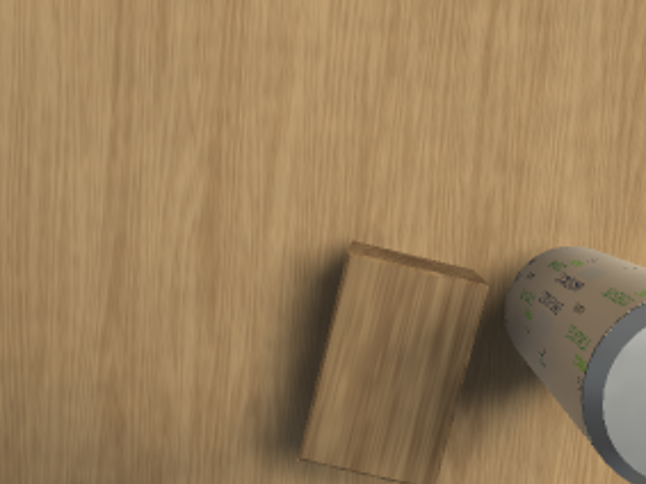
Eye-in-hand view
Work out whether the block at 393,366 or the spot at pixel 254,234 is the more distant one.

The spot at pixel 254,234.

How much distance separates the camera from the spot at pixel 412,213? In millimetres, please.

About 323 millimetres from the camera.

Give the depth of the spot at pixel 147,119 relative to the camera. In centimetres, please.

The camera is 32.8 centimetres from the spot at pixel 147,119.

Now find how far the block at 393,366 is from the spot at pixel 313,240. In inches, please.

Approximately 2.8 inches.

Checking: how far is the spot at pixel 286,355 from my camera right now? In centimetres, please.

That's 33.2 centimetres.

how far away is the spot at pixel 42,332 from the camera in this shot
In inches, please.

Depth: 13.3 inches.

